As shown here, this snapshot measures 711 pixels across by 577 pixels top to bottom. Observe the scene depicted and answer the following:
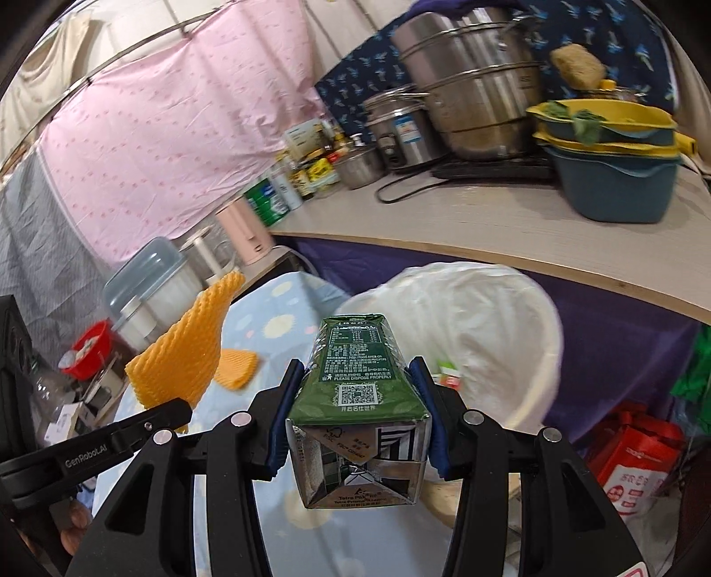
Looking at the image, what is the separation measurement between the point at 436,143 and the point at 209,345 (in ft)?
2.45

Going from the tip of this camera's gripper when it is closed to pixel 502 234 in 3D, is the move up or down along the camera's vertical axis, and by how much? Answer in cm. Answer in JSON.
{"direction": "up", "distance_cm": 12.1}

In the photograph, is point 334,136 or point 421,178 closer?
point 421,178

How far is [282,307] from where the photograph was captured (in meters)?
0.52

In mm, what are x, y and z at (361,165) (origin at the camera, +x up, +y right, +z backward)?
(428, 11, -817)

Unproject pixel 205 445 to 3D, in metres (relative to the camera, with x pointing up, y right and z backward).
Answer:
(-0.046, -0.047, -0.067)

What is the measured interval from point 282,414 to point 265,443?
14 mm

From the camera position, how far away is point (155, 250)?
804 mm

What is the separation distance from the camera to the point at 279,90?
0.97 meters

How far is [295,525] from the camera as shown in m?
0.18

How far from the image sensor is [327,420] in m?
0.07

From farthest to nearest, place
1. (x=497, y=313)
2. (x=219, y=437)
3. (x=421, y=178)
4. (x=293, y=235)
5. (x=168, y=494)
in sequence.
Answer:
1. (x=293, y=235)
2. (x=421, y=178)
3. (x=497, y=313)
4. (x=219, y=437)
5. (x=168, y=494)

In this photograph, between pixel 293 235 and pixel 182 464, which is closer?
pixel 182 464

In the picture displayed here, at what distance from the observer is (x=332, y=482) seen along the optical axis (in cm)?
7.5

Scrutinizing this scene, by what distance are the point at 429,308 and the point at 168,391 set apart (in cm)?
31.5

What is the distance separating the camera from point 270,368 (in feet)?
1.27

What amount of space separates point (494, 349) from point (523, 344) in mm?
68

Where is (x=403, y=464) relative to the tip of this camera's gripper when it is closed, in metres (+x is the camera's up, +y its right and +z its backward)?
(-0.016, 0.014, 0.054)

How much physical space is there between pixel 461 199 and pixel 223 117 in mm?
1070

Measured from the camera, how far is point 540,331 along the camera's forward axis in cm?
22.1

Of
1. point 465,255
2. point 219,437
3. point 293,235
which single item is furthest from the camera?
point 293,235

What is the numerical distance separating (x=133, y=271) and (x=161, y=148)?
512 millimetres

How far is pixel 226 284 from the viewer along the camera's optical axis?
184mm

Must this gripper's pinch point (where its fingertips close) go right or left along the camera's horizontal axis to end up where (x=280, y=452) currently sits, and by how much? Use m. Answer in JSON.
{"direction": "left", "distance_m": 0.025}

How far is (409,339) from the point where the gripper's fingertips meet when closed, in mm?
273

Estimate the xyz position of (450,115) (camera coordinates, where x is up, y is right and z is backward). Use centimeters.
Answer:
(33.3, 17.0, -39.9)

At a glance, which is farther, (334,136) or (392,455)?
(334,136)
